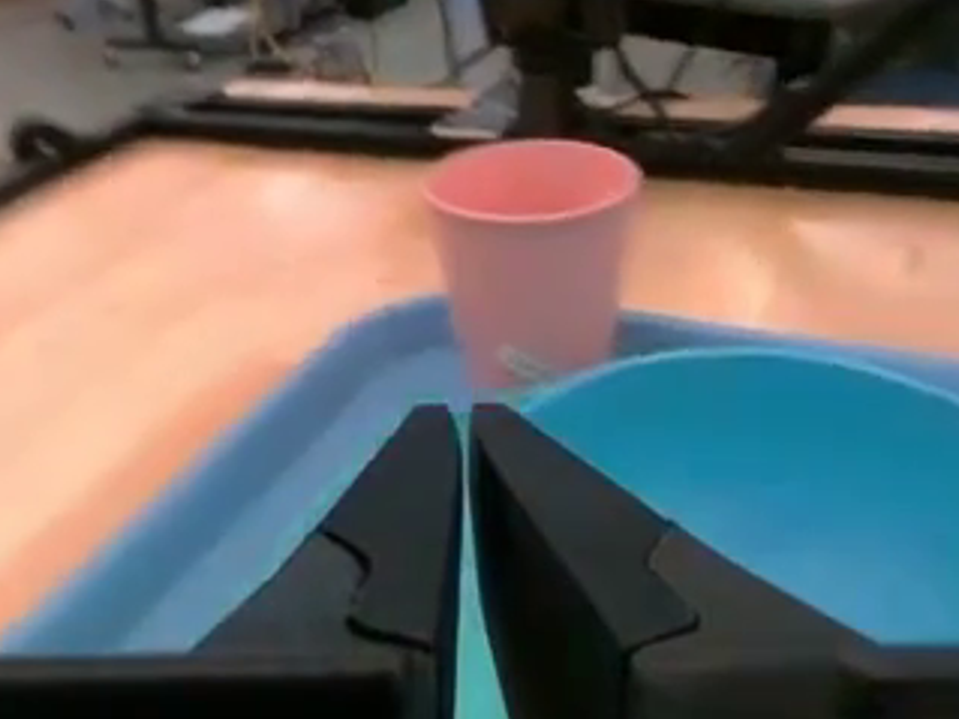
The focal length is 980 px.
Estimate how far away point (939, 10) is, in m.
0.55
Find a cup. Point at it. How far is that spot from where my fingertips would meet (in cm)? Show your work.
Where the fingertips would meet: at (450, 436), depth: about 11.0 cm
Cup: at (533, 257), depth: about 38.0 cm
Forward = object depth - fingertip depth = 38.0 - 11.0 = 27.0 cm
Right of the fingertips: about 5.8 cm
Down from the fingertips: about -2.3 cm
Distance = sqrt(forward^2 + right^2 + down^2) = sqrt(27.0^2 + 5.8^2 + (-2.3)^2) = 27.7 cm
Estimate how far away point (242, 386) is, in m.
0.47
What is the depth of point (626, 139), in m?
0.68
